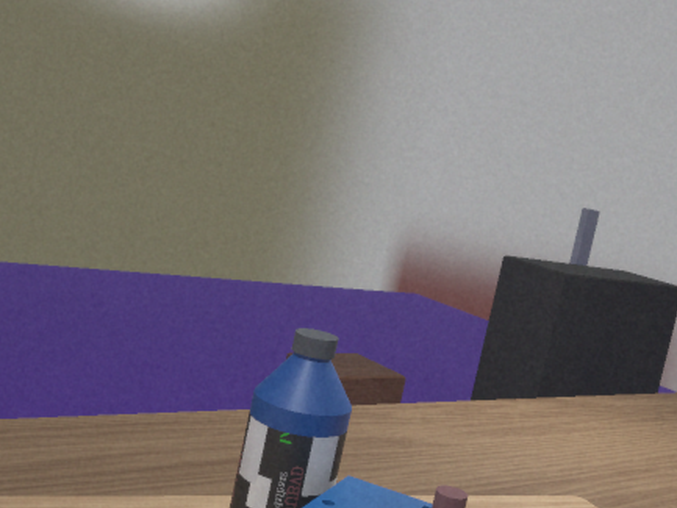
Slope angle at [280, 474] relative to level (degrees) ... 90
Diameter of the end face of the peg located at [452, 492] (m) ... 0.019
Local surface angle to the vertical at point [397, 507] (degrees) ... 90
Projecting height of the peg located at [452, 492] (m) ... 0.041
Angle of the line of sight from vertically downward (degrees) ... 83
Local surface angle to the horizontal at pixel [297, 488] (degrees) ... 90
